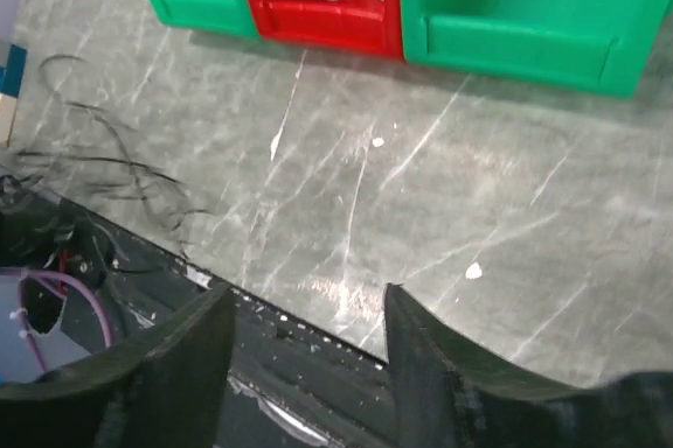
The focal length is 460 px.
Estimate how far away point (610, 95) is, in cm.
21.8
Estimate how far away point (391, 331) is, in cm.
13.0
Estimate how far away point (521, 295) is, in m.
0.26
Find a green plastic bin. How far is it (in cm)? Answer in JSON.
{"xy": [568, 47], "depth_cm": 21.5}
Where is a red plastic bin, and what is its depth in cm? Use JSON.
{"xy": [290, 13], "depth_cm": 30.6}
